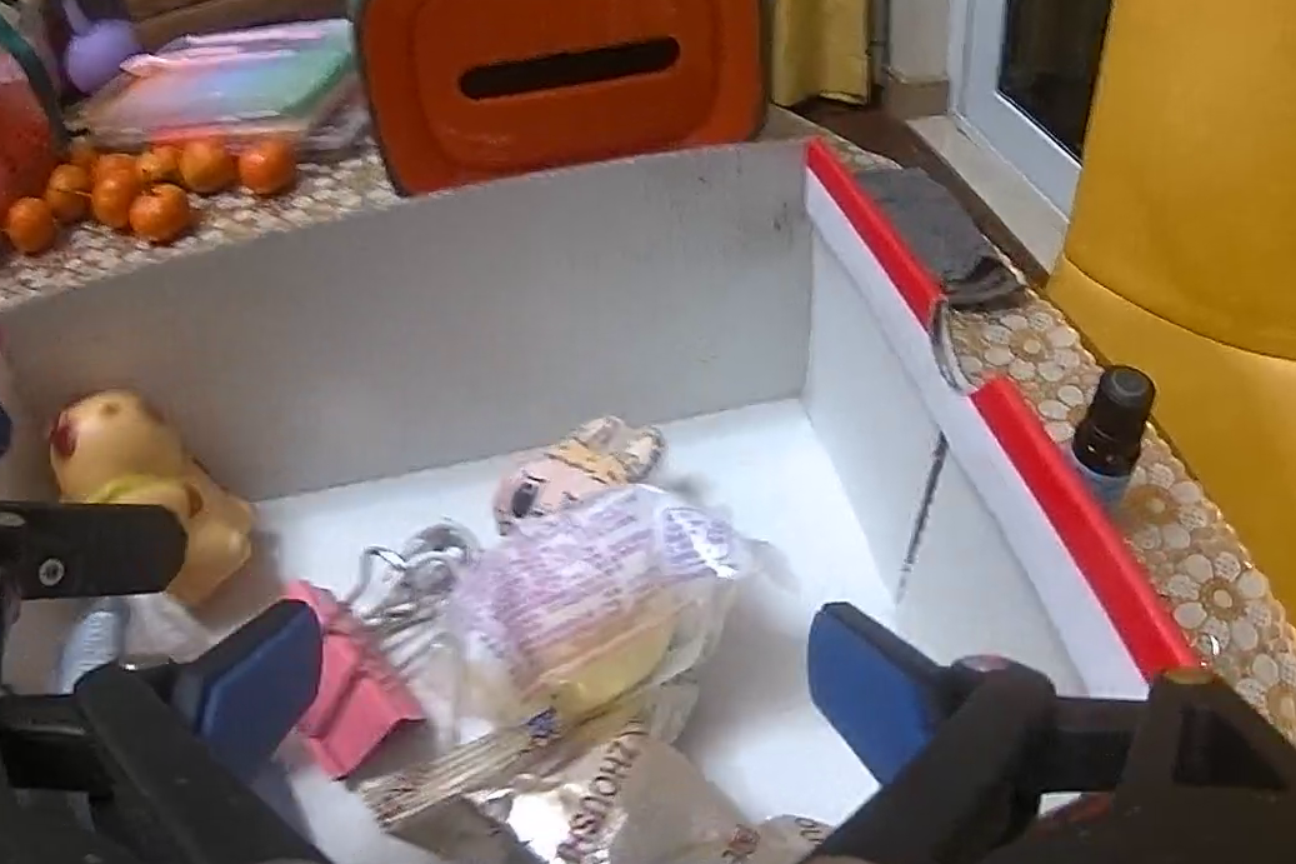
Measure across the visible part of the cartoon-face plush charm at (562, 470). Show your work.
Actual size ~ 5.7 cm
Edge pixels: (495, 496), (660, 433)
Size in pixels = sqrt((660 - 495)**2 + (496 - 433)**2) = 177 px
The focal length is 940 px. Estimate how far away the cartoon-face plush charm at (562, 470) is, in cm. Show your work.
Distance = focal length * actual size / size in pixels = 940 * 5.7 / 177 = 30.3 cm
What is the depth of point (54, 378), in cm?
28.1
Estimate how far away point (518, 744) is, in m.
0.22
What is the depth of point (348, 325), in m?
0.29
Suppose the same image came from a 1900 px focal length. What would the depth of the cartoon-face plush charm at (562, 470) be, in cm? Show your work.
Distance = focal length * actual size / size in pixels = 1900 * 5.7 / 177 = 61.2 cm
